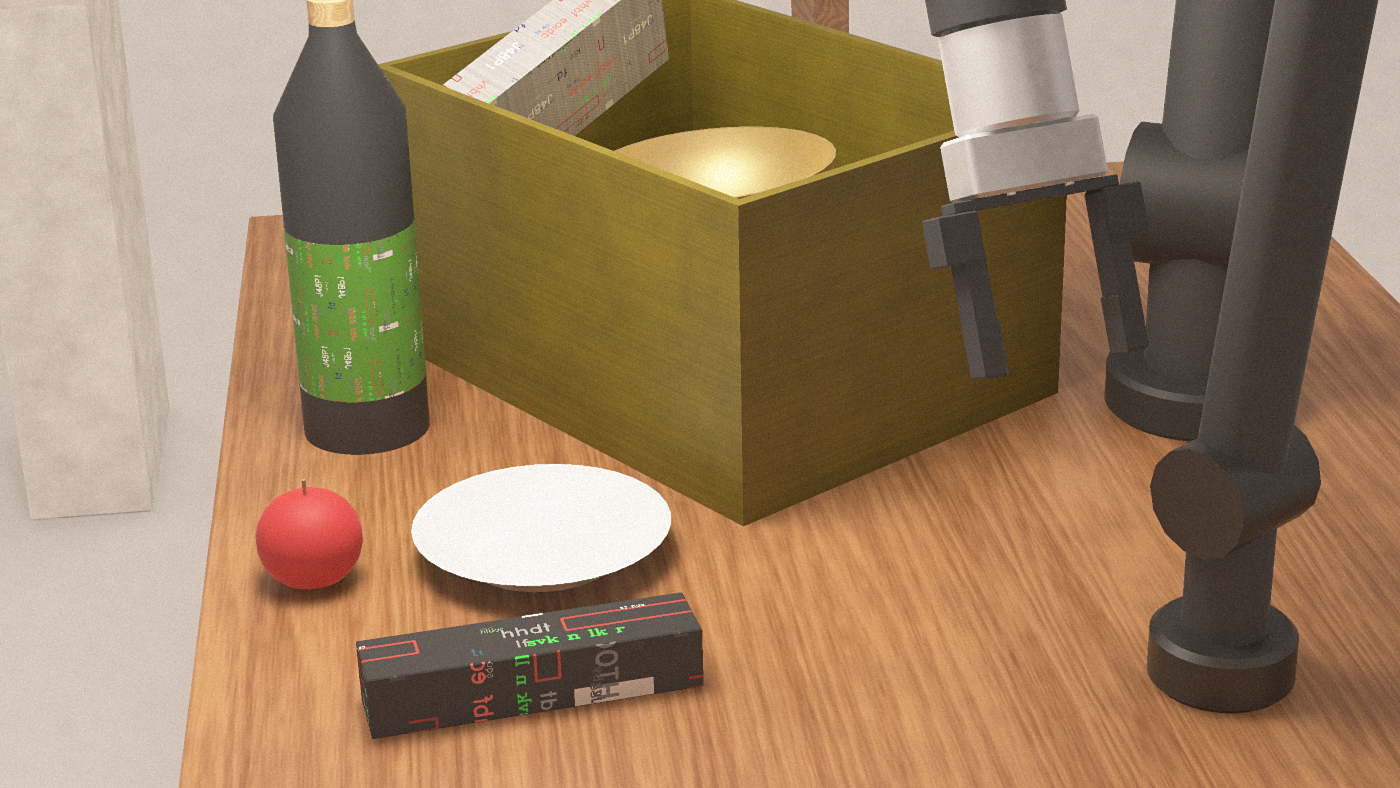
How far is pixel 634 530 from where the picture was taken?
153.9 cm

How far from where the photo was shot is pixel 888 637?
1.432 metres

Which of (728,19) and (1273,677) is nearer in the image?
(1273,677)

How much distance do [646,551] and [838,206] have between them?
0.250 metres

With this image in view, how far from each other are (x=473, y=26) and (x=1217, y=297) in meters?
3.885

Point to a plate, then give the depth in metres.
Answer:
(541, 526), 1.560 metres

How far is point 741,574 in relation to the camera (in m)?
1.505

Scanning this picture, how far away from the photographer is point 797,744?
4.365 feet

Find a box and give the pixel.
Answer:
(569,61)

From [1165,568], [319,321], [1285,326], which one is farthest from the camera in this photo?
[319,321]

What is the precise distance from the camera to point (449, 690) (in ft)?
4.409

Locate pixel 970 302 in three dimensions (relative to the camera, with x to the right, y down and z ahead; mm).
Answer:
(144, -49, 1293)

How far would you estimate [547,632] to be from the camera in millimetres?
1370

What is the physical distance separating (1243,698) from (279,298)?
901mm

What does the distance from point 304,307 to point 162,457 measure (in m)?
1.856

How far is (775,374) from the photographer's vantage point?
5.046ft

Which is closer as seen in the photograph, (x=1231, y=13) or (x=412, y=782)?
(x=412, y=782)

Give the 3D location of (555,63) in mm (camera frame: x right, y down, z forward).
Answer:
(-102, -234, 1719)

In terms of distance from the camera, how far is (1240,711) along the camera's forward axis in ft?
4.415
